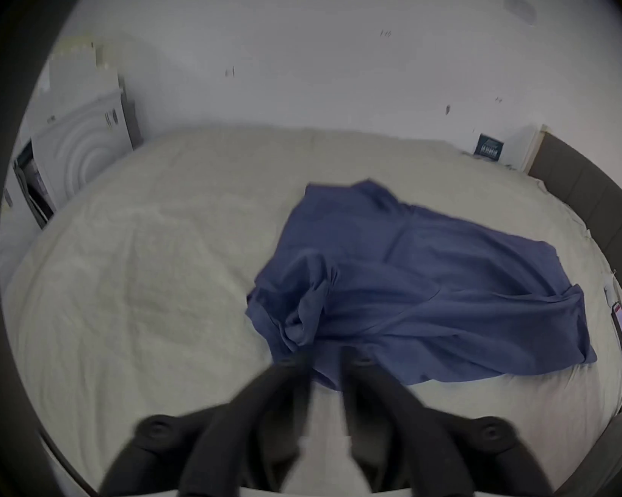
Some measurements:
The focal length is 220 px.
> Which lies at a shorter distance from the camera: the spot at pixel column 500, row 205 or the spot at pixel column 175, row 361?
the spot at pixel column 175, row 361
> is the spot at pixel column 414, row 349 nearer to camera compared to the spot at pixel column 231, row 90
yes
> How far from the spot at pixel column 414, row 349 is the spot at pixel column 500, row 205? Give it in millimetres.
520 millimeters
> Compute the depth of the spot at pixel column 504, row 235 in camera coordinates. Give it in millimetres.
327 millimeters
> Guess how far the spot at pixel column 228, row 319 is from the lens. Give it in millimetres.
217 millimeters
> Estimate the camera's range to the spot at pixel column 374, row 267. Give it in millimetres.
232 millimeters
